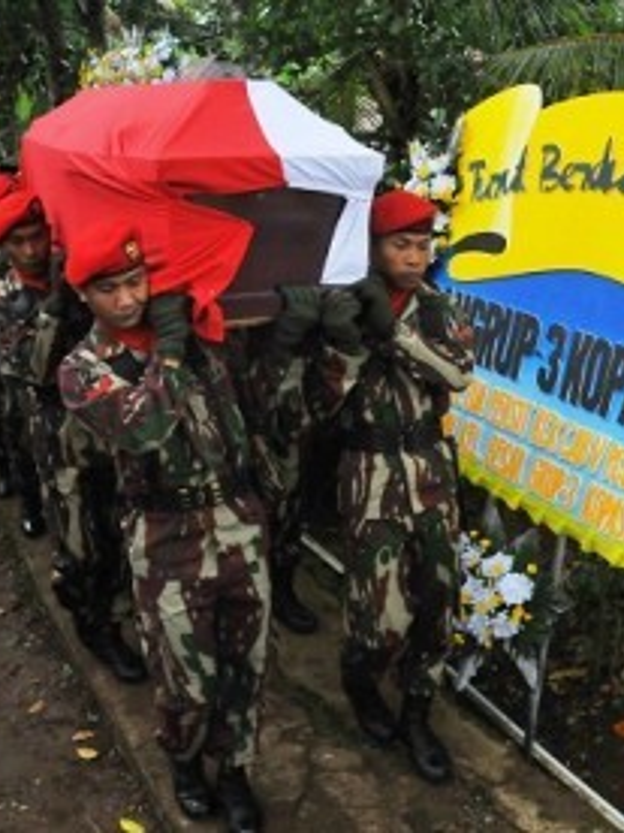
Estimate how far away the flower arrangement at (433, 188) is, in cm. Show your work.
Edges: (451, 148), (445, 246)
Real span ~ 33.7 cm
Span in pixels = sqrt((451 - 445)**2 + (246 - 148)**2) = 98 px
Focal length ~ 1190 px
Distance from the camera = focal length * real span / span in pixels = 1190 * 33.7 / 98 = 409.2 cm
